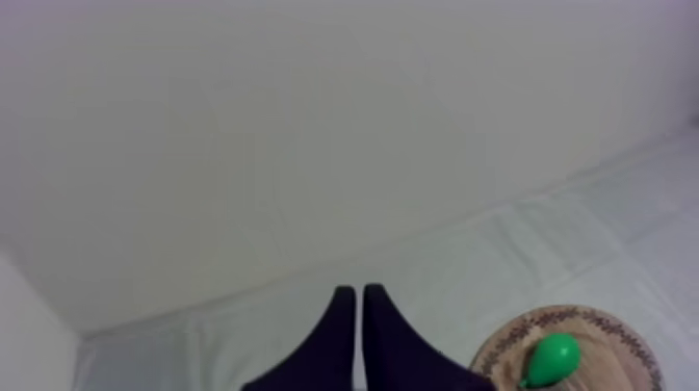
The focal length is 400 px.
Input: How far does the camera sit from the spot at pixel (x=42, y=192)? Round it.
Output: roughly 21 inches
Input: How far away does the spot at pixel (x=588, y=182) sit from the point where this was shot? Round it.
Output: roughly 30 inches
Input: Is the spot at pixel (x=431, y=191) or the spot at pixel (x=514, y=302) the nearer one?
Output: the spot at pixel (x=514, y=302)
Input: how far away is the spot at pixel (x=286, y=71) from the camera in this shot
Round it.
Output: roughly 22 inches
